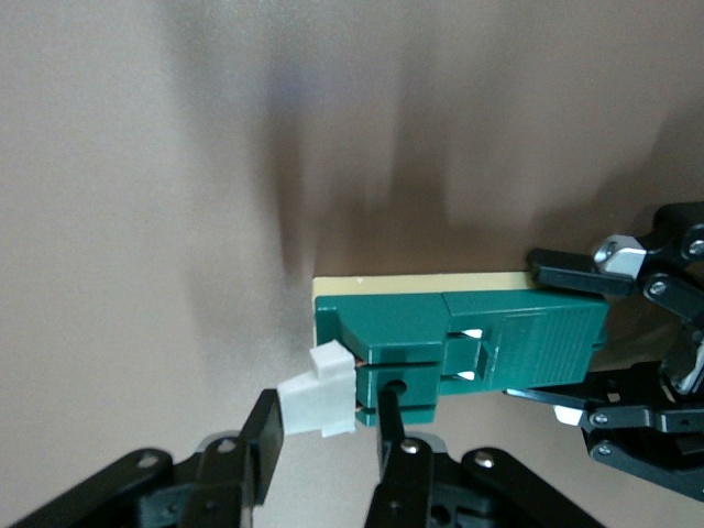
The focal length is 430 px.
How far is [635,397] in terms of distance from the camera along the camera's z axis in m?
0.185

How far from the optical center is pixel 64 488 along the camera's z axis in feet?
0.732

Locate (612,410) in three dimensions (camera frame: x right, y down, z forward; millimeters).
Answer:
(112, 64, 184)

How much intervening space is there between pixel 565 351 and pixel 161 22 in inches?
7.61

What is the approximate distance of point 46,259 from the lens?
6.51 inches

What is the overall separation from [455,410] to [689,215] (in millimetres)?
136

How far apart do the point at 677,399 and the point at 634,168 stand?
0.101 metres

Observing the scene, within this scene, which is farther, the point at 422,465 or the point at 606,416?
the point at 606,416

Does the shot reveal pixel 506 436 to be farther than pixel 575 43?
Yes

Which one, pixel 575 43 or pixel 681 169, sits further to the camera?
pixel 681 169

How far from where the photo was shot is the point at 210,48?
13.8 centimetres

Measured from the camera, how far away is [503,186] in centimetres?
16.8

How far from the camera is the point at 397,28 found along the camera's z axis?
140 mm

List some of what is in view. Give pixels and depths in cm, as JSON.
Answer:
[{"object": "white lever", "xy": [320, 399], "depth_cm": 15.7}]

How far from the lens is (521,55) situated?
0.147 meters

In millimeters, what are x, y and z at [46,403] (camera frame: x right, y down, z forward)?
(-144, 64, 196)

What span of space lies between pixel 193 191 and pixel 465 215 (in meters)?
0.107

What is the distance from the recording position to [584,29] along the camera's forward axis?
0.475 feet
